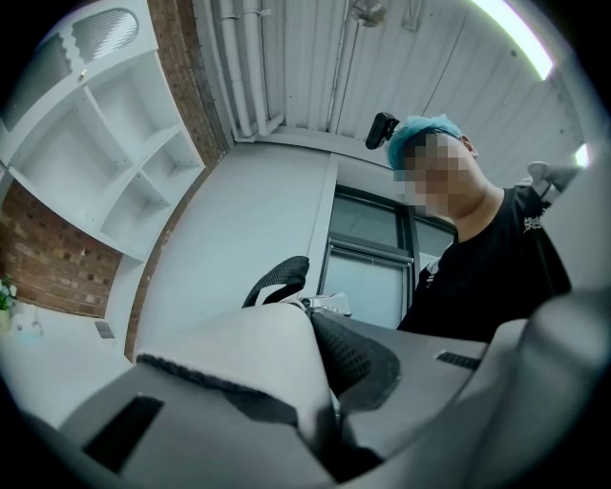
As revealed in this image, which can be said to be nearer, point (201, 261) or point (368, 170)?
point (201, 261)

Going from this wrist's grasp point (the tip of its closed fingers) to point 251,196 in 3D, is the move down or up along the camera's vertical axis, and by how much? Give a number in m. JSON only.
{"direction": "up", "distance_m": 0.416}

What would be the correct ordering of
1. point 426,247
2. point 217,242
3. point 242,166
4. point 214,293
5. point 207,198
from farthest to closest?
point 426,247
point 242,166
point 207,198
point 217,242
point 214,293

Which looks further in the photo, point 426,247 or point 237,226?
point 426,247

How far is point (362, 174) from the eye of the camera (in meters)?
1.389

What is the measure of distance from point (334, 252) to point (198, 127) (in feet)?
5.175

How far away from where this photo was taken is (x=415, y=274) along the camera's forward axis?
1139 millimetres

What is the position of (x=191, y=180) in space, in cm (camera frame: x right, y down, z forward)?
(-67.1, -36.5, 67.8)

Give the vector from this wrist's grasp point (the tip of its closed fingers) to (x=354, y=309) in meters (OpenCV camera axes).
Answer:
(0.387, 0.489, 0.966)

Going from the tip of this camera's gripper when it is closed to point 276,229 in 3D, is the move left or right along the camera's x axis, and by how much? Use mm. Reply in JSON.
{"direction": "left", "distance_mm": 204}

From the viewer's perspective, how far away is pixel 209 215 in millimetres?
954

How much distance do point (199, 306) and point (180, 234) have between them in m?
0.556

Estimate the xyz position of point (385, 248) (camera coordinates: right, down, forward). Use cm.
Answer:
(74.0, 5.3, 124.8)

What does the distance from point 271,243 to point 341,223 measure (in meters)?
0.881

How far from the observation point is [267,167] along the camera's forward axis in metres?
1.200

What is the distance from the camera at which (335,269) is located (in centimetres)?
120.1

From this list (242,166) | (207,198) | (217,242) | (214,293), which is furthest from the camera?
(242,166)

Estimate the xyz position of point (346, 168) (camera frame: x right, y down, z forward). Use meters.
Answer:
(0.416, -0.774, 1.372)

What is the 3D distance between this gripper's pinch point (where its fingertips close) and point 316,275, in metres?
0.738

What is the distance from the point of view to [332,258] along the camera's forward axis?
4.069 feet

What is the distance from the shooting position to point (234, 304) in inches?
28.78

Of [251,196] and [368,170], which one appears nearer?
[251,196]

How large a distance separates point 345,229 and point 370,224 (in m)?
0.333

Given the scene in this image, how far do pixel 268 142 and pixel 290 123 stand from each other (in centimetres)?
32.1

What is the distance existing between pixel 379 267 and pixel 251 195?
1272mm

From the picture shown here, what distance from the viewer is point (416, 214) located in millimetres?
1615

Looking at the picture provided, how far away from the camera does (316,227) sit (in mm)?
966
